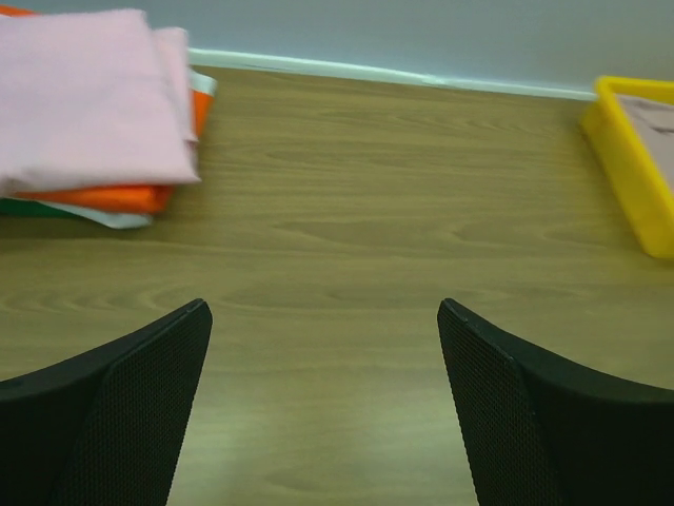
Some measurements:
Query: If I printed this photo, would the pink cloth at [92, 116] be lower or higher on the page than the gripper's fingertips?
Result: Higher
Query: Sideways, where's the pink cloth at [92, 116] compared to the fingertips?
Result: 20.1 cm to the left
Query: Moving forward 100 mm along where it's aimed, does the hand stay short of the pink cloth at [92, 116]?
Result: Yes
